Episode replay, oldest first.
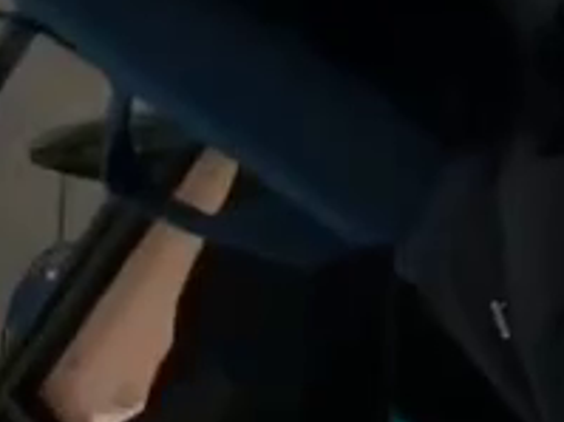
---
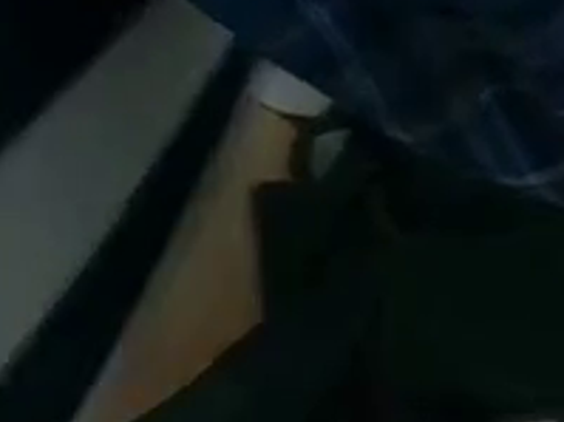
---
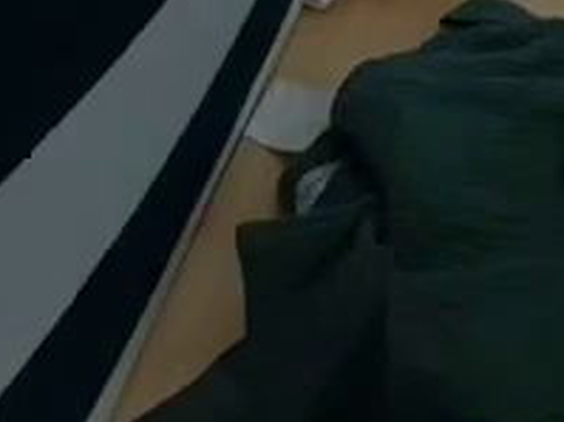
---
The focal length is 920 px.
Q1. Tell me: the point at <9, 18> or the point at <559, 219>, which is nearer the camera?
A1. The point at <9, 18>.

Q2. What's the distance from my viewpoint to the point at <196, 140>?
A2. 0.343m.

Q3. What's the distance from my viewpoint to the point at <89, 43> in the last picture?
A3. 0.231m.

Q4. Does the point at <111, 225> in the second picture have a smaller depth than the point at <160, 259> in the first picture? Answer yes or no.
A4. Yes.

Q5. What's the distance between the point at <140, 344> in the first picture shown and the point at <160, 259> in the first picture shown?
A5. 0.044m.

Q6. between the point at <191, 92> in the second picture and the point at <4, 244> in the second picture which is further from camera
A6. The point at <191, 92> in the second picture.

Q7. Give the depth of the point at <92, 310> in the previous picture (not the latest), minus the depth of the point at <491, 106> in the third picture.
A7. -0.052m.

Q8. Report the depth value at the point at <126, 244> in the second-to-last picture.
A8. 0.305m.

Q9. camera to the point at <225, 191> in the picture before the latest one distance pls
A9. 0.397m.

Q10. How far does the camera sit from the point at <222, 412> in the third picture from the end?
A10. 0.070m.

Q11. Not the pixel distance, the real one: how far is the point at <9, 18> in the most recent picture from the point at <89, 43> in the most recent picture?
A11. 0.037m.

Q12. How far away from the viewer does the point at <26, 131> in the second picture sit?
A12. 0.220m.

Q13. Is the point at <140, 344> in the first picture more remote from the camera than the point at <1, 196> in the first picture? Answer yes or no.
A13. No.

